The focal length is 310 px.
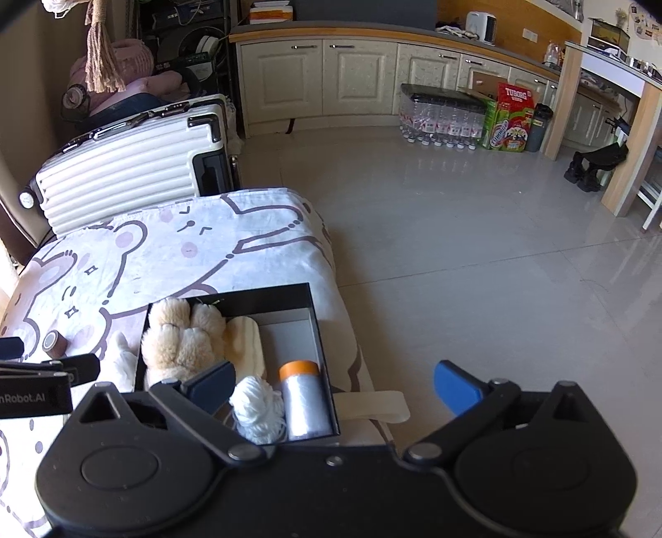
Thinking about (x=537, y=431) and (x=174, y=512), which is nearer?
(x=174, y=512)

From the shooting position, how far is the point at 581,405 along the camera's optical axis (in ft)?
0.22

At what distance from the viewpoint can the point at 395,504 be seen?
0.146 ft

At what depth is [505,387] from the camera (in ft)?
0.28

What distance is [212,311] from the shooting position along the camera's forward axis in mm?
378

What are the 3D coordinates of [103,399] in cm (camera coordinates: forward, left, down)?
(7.1, 7.2, 3.2)

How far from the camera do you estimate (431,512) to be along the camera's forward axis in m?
0.04

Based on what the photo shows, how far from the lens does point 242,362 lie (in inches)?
14.76

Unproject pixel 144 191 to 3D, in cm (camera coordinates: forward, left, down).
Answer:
(55.3, 42.7, -23.0)

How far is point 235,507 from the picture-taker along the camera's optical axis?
0.04 meters

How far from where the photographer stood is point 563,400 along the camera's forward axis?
2.90 inches

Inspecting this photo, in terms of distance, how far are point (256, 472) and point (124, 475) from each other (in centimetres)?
2.8

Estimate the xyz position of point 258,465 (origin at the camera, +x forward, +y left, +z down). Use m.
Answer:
(0.054, 0.016, 0.034)

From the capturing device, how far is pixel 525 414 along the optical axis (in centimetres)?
7.8

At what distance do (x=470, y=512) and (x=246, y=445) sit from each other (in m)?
0.05

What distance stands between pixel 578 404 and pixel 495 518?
0.06 metres

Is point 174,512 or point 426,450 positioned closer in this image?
point 174,512

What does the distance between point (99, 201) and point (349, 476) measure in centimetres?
77.8

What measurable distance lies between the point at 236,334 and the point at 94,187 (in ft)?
1.72
